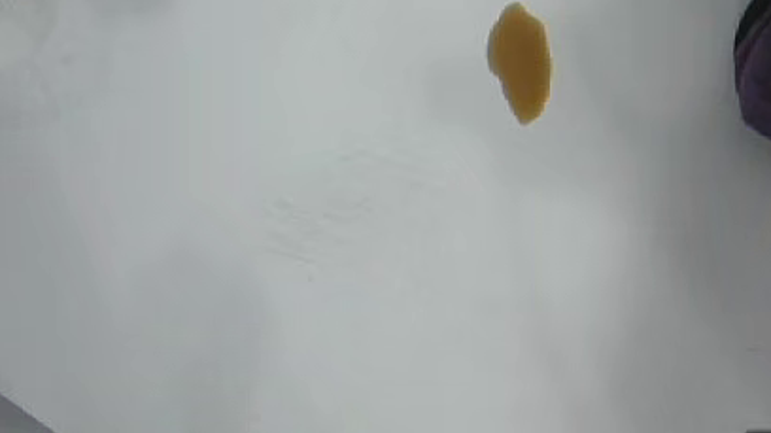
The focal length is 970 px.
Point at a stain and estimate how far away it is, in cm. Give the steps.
Pixel: (518, 53)
Endpoints: (519, 4), (519, 121)
Apparent size = 121 - 4 = 117 px
Physical size ≈ 4.5 cm
Distance = focal length × physical size / apparent size = 970 × 4.5 / 117 = 37.3 cm
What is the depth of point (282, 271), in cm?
46.4
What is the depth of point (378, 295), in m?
0.429
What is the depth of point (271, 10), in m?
0.456
